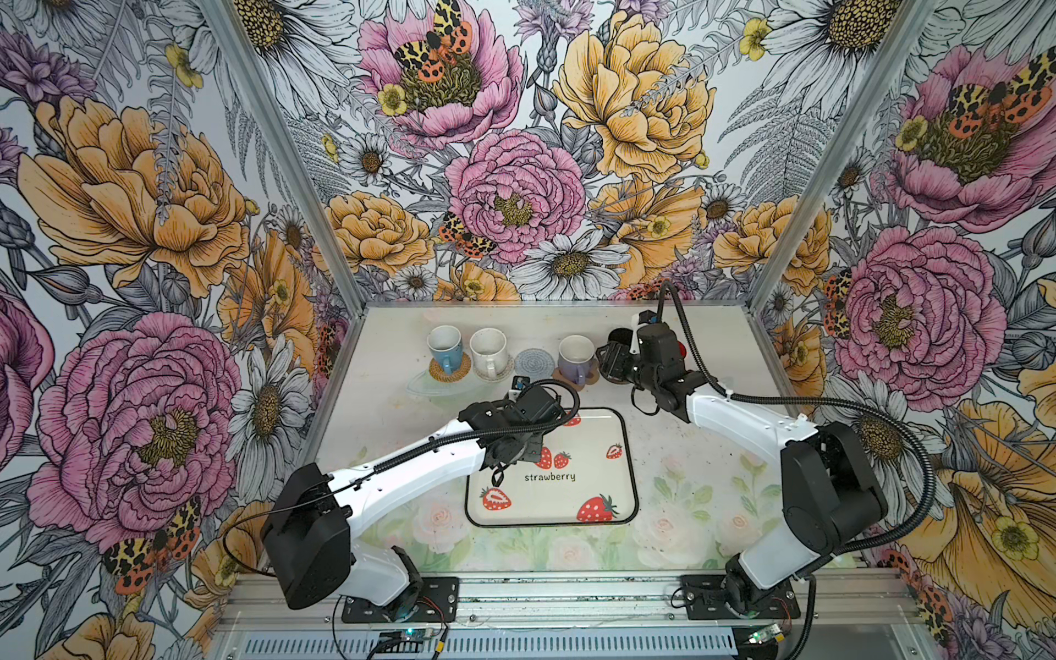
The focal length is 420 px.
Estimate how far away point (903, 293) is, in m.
0.779
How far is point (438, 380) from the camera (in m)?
1.064
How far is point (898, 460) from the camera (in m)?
0.789
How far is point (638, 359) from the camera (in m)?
0.793
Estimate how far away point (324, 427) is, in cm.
99.0
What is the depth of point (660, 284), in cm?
125.6
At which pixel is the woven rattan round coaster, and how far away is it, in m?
(458, 375), 1.077 m
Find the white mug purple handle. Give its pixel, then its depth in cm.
(576, 352), 108.5 cm
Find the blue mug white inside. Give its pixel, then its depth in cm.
(444, 342), 105.9 cm
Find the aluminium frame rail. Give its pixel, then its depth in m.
(880, 598), 0.767 m
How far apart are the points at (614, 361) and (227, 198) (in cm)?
77.7
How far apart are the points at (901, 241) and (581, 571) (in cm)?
86.8
